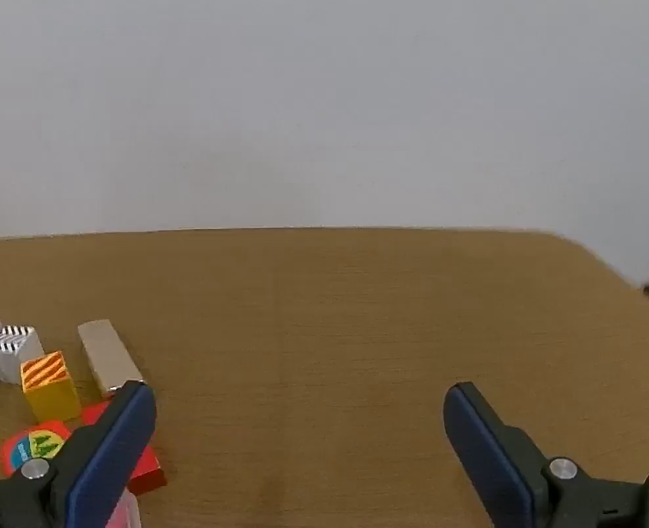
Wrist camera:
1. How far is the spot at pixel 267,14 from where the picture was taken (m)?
0.420 m.
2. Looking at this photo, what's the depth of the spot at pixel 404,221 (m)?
0.543 m.
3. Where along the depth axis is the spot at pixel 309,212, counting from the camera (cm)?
53.1 cm.
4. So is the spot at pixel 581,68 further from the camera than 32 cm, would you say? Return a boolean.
True
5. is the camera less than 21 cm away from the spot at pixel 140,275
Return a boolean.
False
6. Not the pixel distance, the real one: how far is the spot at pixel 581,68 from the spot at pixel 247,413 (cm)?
60.5 cm.
